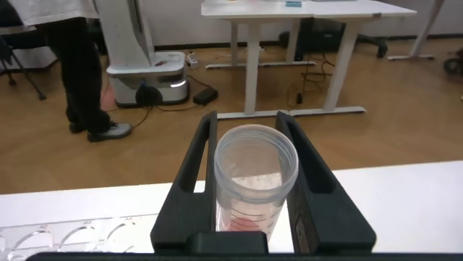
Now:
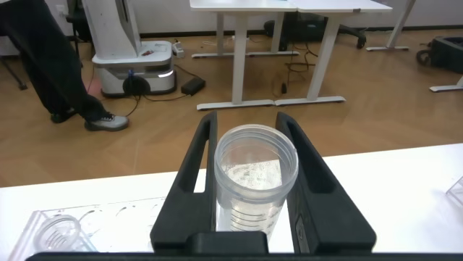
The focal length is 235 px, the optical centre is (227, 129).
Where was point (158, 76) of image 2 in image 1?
[171, 86]
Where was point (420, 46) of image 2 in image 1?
[448, 55]
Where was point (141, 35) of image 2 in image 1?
[156, 46]
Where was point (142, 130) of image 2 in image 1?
[152, 140]
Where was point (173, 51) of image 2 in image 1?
[187, 61]
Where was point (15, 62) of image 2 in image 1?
[37, 74]
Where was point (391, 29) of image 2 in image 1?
[414, 37]
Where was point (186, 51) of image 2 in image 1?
[200, 62]
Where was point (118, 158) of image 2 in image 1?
[126, 168]
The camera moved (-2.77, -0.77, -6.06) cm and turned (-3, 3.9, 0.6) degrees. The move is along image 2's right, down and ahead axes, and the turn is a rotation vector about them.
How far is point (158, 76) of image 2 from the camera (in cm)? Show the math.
Match in image 1: (171, 86)
Lens distortion: small
With the camera's turn undone = (171, 86) rotated by (3, -3.9, -0.6) degrees = (153, 73)
Parallax in x = 153 - 158 = -5 px, too small to triangulate
Depth ~ 178.7 cm
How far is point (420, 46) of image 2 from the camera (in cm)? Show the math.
Match in image 1: (448, 55)
Lens distortion: small
With the camera's turn undone = (448, 55) rotated by (3, -3.9, -0.6) degrees = (422, 44)
Parallax in x = 422 - 420 = 2 px, too small to triangulate
Depth ~ 291.5 cm
